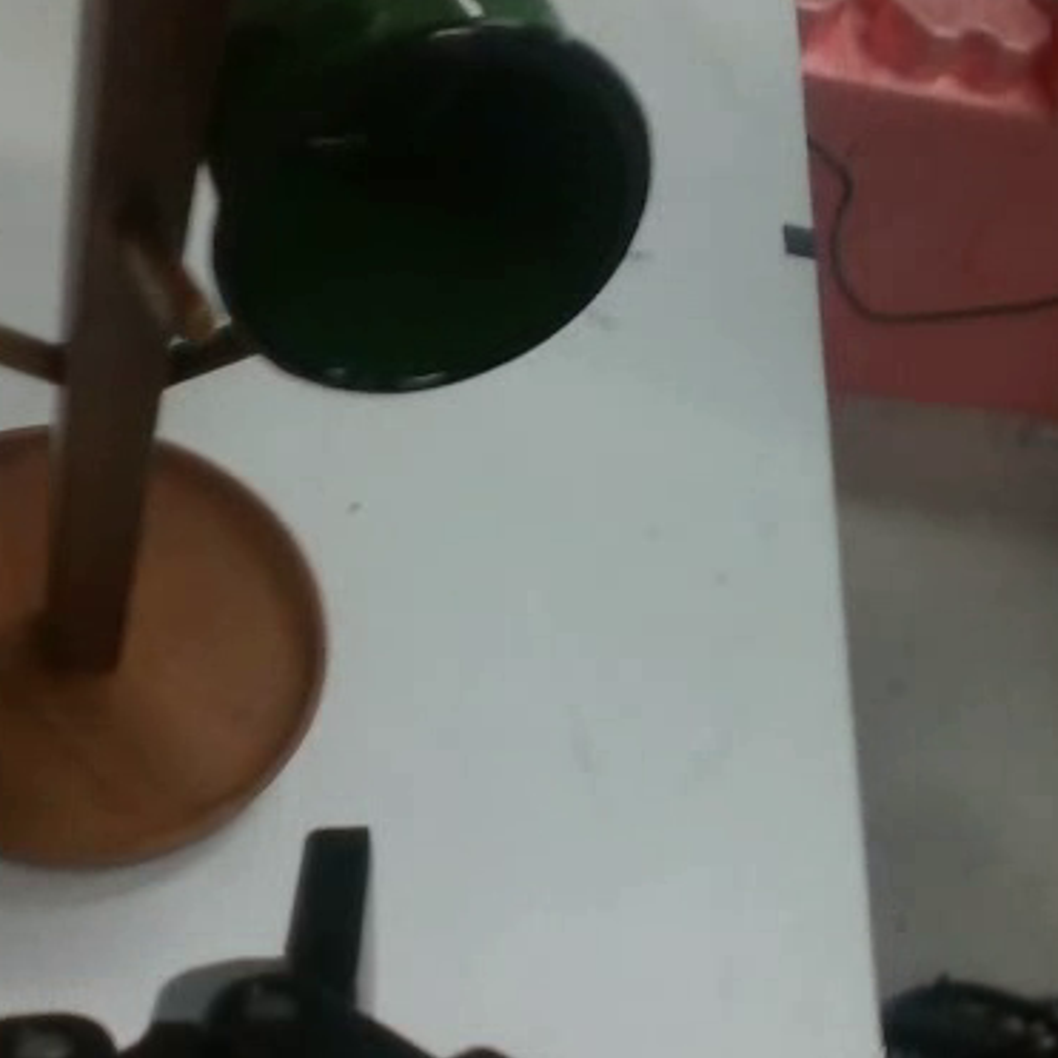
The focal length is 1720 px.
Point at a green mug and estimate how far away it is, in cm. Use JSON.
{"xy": [417, 166], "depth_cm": 40.6}
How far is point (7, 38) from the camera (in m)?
0.682
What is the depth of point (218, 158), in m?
0.349
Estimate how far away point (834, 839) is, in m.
0.567
